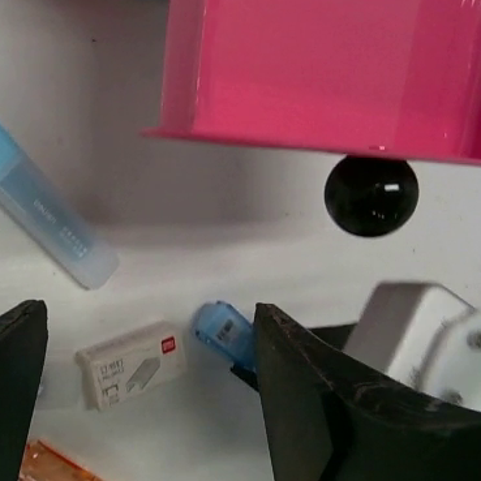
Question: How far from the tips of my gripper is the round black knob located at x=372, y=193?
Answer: 0.084 meters

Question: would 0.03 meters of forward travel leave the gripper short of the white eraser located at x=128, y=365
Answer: yep

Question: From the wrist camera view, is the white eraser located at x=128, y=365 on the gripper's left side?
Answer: yep

